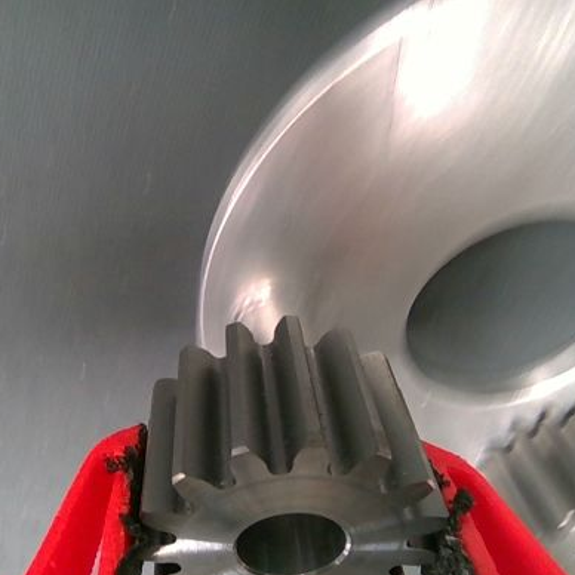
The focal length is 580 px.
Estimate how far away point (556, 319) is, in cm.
13.3
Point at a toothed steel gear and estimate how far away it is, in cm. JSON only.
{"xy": [294, 498], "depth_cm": 7.4}
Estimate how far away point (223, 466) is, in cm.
7.5
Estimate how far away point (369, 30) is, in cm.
9.4
